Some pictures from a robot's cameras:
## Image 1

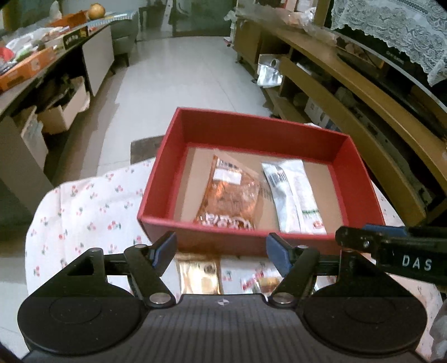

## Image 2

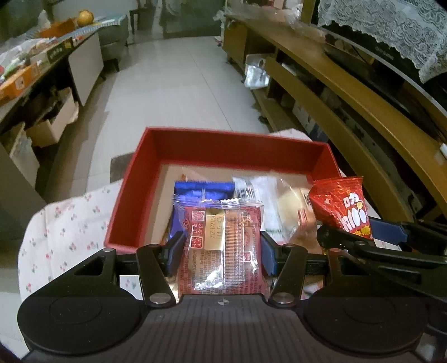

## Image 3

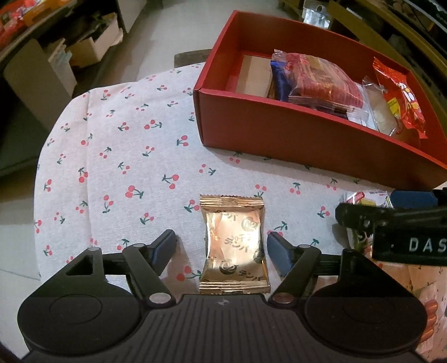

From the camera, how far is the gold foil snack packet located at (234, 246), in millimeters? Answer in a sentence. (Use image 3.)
Looking through the camera, the gold foil snack packet located at (234, 246) is about 146mm away.
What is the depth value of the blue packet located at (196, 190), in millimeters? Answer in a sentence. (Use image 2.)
The estimated depth of the blue packet located at (196, 190) from the camera is 256mm.
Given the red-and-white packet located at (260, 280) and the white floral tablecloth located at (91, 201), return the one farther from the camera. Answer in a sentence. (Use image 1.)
Seen from the camera, of the red-and-white packet located at (260, 280) and the white floral tablecloth located at (91, 201) the further one is the white floral tablecloth.
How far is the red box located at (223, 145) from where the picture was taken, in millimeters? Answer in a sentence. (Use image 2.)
The scene depth at the red box located at (223, 145) is 305mm.
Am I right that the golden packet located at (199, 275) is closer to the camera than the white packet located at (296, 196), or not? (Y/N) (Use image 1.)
Y.
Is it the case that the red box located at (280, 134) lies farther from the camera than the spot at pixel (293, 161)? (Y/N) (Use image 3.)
N.
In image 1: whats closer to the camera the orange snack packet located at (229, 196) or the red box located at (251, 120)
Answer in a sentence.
Of the orange snack packet located at (229, 196) and the red box located at (251, 120), the shallower in depth is the orange snack packet.
